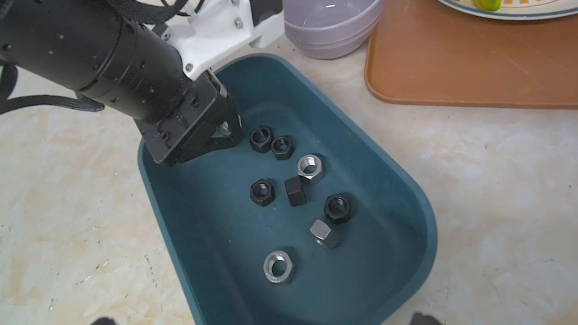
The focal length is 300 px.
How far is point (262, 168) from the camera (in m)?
0.305
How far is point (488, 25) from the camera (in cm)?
30.9
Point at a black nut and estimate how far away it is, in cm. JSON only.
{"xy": [260, 189], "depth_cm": 28.9}
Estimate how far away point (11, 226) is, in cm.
37.1
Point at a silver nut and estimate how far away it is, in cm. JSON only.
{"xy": [323, 234], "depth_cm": 24.1}
